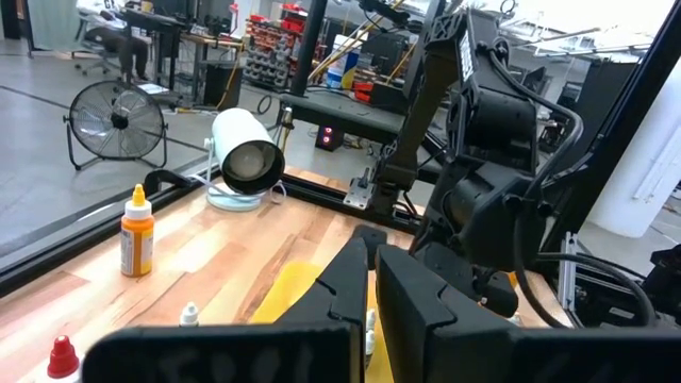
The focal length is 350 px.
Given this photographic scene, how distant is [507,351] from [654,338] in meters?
0.015

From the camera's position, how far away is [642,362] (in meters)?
0.036

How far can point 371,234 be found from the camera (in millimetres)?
690

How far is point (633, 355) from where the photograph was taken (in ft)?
0.118

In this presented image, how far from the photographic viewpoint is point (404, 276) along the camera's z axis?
0.079 metres

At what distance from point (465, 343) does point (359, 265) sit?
0.037 metres

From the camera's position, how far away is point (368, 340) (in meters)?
0.453

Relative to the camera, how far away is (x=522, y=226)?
0.259 meters

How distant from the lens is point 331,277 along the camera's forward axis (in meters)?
0.077

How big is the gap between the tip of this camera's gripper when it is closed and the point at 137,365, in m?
0.081

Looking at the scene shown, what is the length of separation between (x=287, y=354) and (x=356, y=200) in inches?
29.54

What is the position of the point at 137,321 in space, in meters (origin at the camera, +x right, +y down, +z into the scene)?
(-0.232, 0.144, 0.386)

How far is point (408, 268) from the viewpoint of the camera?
0.272 feet

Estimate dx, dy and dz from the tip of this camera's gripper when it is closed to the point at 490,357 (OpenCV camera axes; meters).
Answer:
(0.008, 0.001, -0.068)

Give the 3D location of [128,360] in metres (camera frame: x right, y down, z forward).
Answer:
(-0.022, 0.017, 0.034)

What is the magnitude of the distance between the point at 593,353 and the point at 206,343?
4.0 cm

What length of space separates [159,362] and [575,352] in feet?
0.141

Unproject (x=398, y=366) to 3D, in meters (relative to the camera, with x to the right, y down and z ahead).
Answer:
(0.013, 0.039, 0.078)

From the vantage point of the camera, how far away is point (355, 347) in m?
0.034
